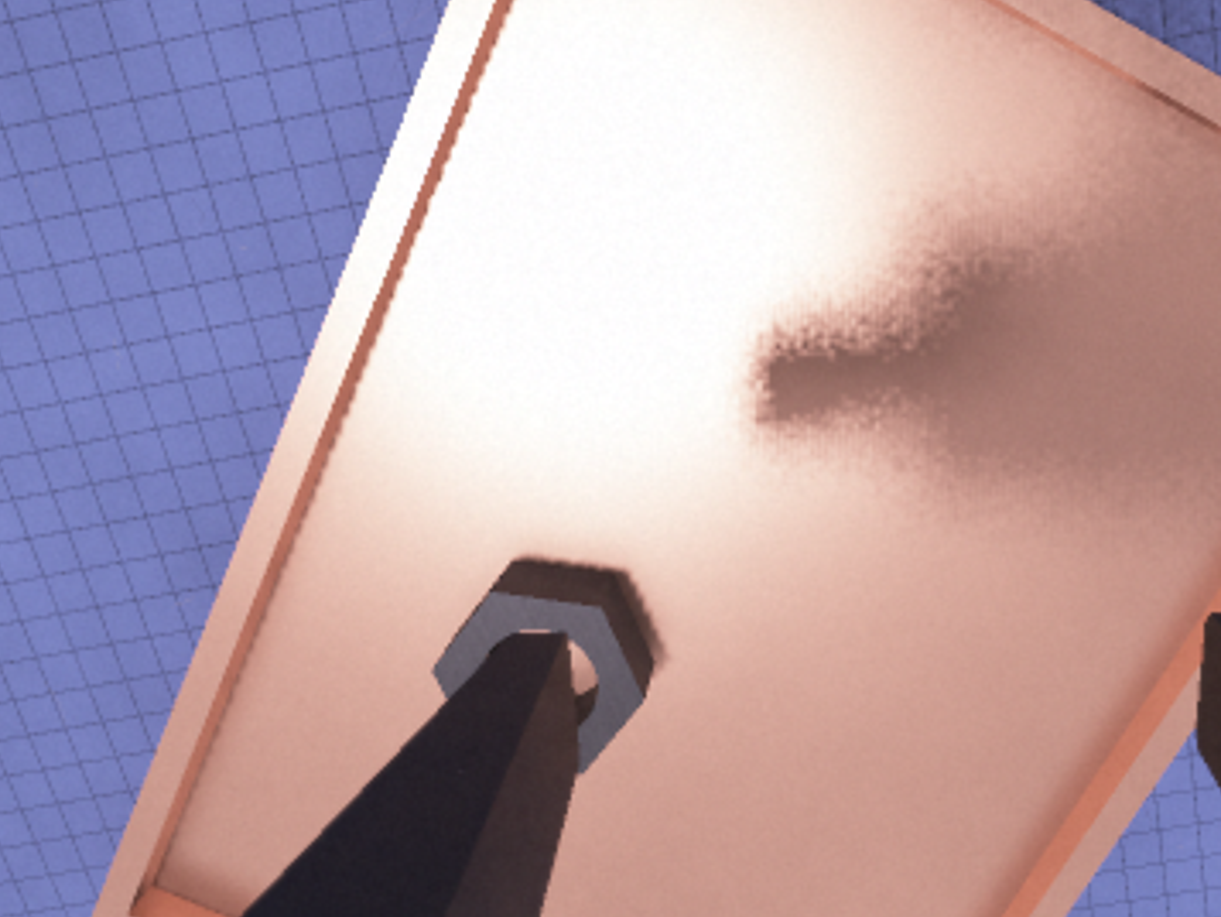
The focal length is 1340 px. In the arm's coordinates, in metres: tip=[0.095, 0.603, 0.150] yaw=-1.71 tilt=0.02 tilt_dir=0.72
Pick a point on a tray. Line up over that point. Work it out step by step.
Tray: pixel (802, 449)
Going straight down, the gripper lands at: (851, 436)
Error right in the picture ~ -0.011 m
Error up in the picture ~ -0.003 m
Picture right, in the arm's axes = (cos(yaw), sin(yaw)) = (cos(-1.71), sin(-1.71)) = (-0.139, -0.990)
Picture up, in the arm's axes = (-sin(yaw), cos(yaw)) = (0.990, -0.139)
Move = error right * picture right + error up * picture up = -0.011 * (-0.139, -0.990) + (-0.003) * (0.990, -0.139) = (-0.001, 0.011) m
New position = tip + move = (0.095, 0.603) + (-0.001, 0.011) = (0.094, 0.614) m
Length of the move = sqrt((-0.001)**2 + 0.011**2) = 0.011 m
Lined up before the move (within 0.02 m)? 0.011 < 0.02, so yes
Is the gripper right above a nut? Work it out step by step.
Nut: pixel (586, 621)
Going straight down, the gripper lands at: (851, 436)
Error right in the picture ~ -0.055 m
Error up in the picture ~ -0.032 m
Picture right, in the arm's axes = (cos(yaw), sin(yaw)) = (cos(-1.71), sin(-1.71)) = (-0.139, -0.990)
Picture up, in the arm's axes = (-sin(yaw), cos(yaw)) = (0.990, -0.139)
Move = error right * picture right + error up * picture up = -0.055 * (-0.139, -0.990) + (-0.032) * (0.990, -0.139) = (-0.024, 0.059) m
New position = tip + move = (0.095, 0.603) + (-0.024, 0.059) = (0.071, 0.662) m
Length of the move = sqrt((-0.024)**2 + 0.059**2) = 0.064 m
Lined up (within 0.02 m)? 0.064 >= 0.02, so no
